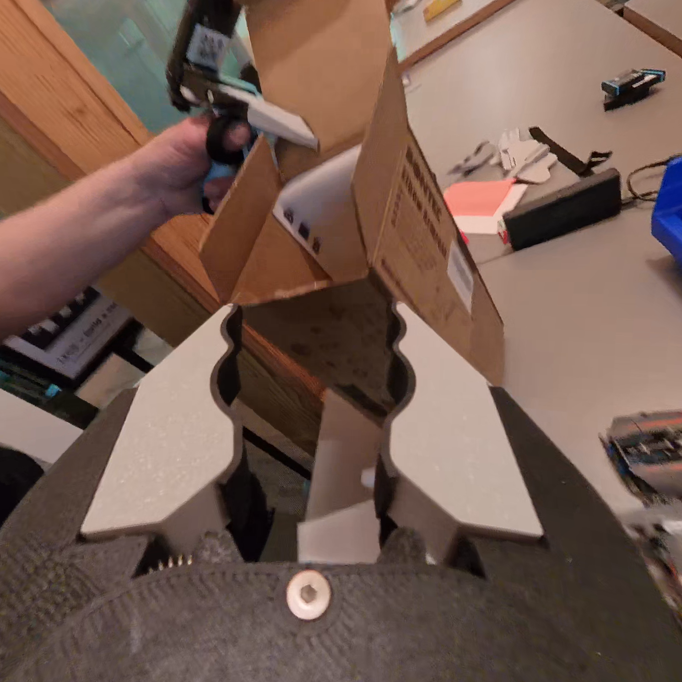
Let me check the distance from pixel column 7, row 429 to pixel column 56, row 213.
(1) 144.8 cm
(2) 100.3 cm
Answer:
1
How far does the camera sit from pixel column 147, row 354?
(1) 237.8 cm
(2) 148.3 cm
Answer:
1
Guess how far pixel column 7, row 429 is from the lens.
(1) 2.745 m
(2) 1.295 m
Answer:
2
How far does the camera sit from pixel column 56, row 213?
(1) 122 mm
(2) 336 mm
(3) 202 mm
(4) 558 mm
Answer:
2
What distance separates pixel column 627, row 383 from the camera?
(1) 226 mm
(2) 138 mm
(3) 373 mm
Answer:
3
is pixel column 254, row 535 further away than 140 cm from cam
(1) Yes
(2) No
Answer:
2
